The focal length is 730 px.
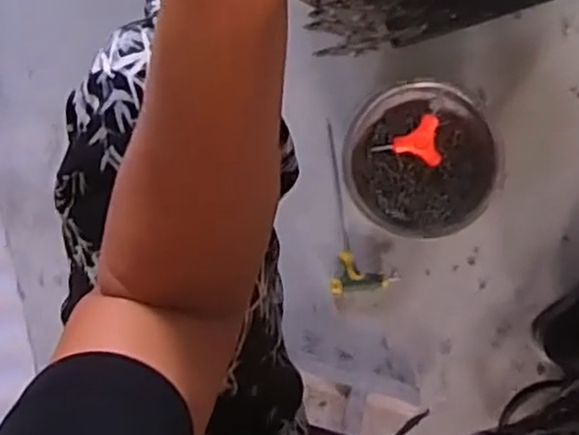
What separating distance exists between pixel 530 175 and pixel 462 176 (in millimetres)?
83

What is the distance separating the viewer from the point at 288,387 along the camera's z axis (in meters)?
0.552

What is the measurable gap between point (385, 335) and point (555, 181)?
0.278 metres

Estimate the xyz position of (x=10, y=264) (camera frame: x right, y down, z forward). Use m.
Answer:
(-0.367, 0.061, 0.935)

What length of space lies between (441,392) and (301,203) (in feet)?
0.975

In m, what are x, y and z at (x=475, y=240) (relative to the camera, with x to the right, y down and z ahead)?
(0.226, 0.029, 0.906)

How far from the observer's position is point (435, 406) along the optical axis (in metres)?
0.930

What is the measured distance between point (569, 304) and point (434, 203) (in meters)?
0.195

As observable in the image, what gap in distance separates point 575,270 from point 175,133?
0.748 metres

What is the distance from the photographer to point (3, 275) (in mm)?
936

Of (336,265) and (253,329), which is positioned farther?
(336,265)

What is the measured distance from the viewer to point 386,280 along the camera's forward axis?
0.913 meters

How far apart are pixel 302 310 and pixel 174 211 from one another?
0.630m

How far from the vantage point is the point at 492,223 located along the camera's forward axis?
90.6cm

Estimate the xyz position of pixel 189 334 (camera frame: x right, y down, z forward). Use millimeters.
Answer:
(-46, 53, 330)

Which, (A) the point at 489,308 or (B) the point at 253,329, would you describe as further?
(A) the point at 489,308

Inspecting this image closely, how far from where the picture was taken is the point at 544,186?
913mm

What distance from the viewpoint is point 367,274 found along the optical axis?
0.907 m

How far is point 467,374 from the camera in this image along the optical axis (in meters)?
0.922

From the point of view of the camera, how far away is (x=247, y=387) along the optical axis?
0.477 m

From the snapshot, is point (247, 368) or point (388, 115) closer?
point (247, 368)
